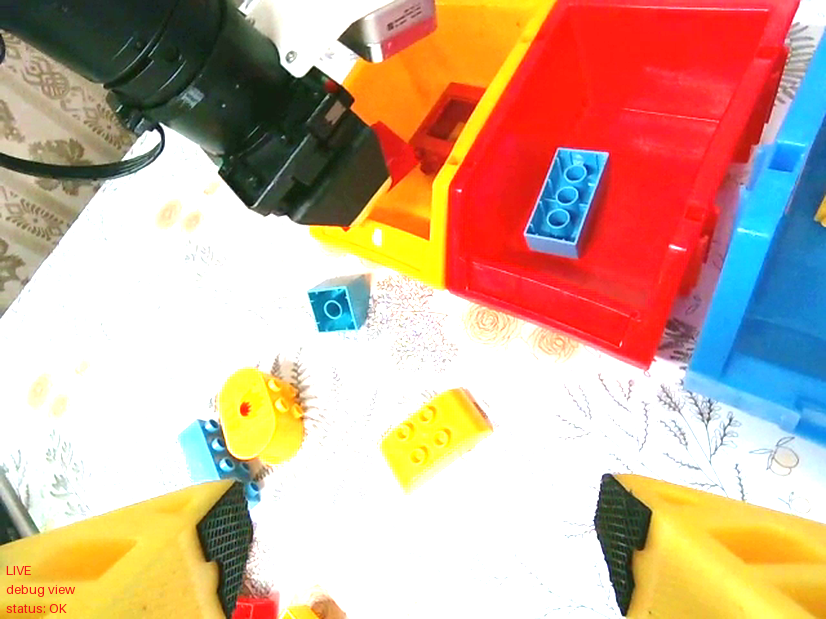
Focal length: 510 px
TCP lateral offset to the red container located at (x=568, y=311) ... 7.8 centimeters to the right.
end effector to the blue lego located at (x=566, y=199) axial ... 23.5 centimeters.
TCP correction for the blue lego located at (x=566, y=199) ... 9.2 centimeters to the right, then 0.3 centimeters up.
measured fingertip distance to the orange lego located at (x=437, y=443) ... 18.5 centimeters.
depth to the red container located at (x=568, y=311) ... 25.8 centimeters.
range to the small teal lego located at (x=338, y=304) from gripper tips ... 25.4 centimeters.
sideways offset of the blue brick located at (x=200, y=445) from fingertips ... 14.0 centimeters to the left.
